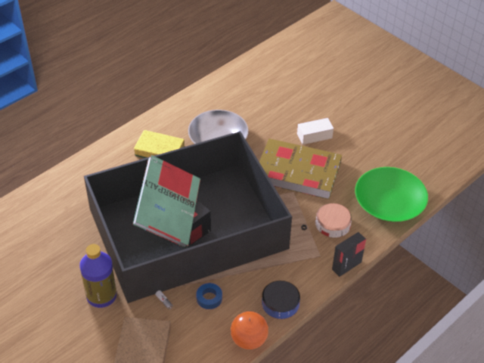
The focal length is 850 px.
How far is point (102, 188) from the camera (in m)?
2.038
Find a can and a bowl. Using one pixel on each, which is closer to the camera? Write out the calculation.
Can: pixel (280, 299), depth ≈ 186.7 cm
Bowl: pixel (391, 193), depth ≈ 212.3 cm
Comparison: 186.7 < 212.3
Closer to the camera: can
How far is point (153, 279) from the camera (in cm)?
186.9
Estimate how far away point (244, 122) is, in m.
2.242
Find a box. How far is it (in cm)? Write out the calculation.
Position in the image: (349, 254)
Edges: (333, 264), (365, 243)
Size in pixels = √((365 − 333)² + (264 − 243)²) = 38 px
Real size ≈ 8.6 cm
Distance from the camera = focal length × real size ÷ size in pixels = 850 × 8.6 ÷ 38 = 192.4 cm
